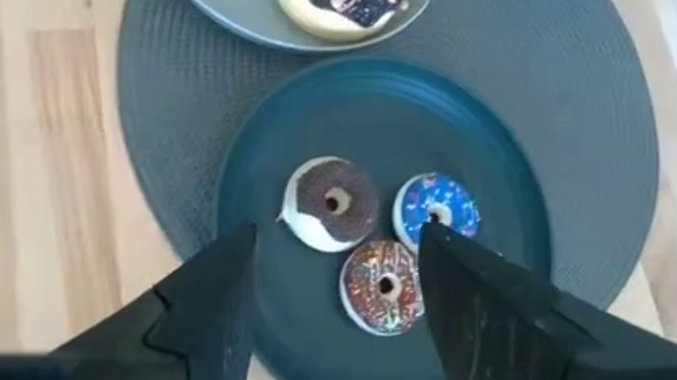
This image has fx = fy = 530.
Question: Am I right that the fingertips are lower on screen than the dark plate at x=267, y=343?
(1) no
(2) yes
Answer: 1

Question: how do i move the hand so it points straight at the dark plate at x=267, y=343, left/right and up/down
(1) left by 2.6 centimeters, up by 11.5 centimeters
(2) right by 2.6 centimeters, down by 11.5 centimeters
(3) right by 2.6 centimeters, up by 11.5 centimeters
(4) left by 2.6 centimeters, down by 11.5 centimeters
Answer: 4

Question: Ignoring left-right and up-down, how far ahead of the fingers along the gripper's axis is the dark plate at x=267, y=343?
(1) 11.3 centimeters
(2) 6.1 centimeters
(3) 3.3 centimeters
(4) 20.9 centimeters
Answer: 1

